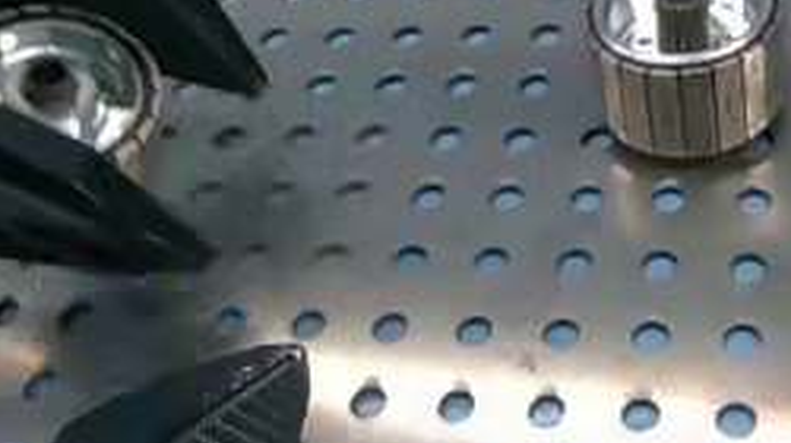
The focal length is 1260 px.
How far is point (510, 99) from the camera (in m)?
0.28
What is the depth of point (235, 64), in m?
0.26
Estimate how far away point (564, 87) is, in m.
0.28
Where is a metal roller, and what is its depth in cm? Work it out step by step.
Pixel: (681, 20)
Opposite edges: (597, 56), (780, 50)
Apparent size = sqrt((780 - 597)**2 + (56 - 50)**2) = 183 px
Real size ~ 3.6 cm
Distance = focal length * real size / apparent size = 1260 * 3.6 / 183 = 24.8 cm
